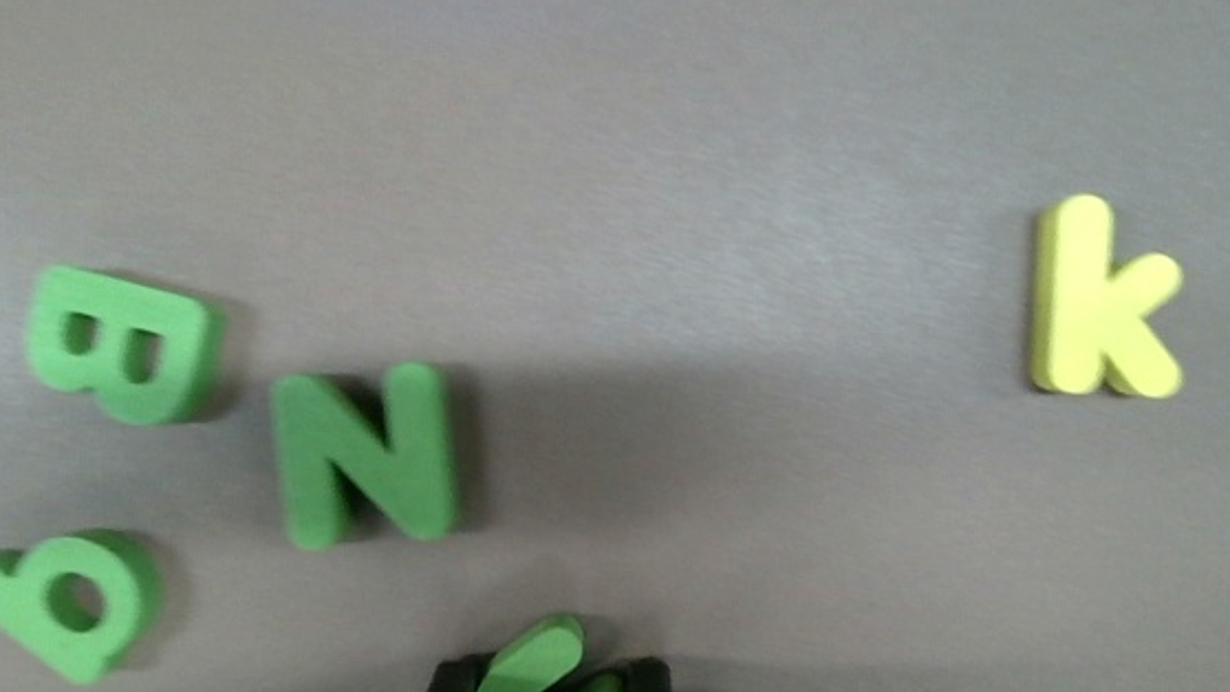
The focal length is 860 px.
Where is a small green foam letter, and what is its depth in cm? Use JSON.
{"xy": [23, 593], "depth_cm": 15.4}
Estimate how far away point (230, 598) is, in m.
0.160
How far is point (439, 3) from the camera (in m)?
0.151
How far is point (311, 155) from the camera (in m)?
0.154
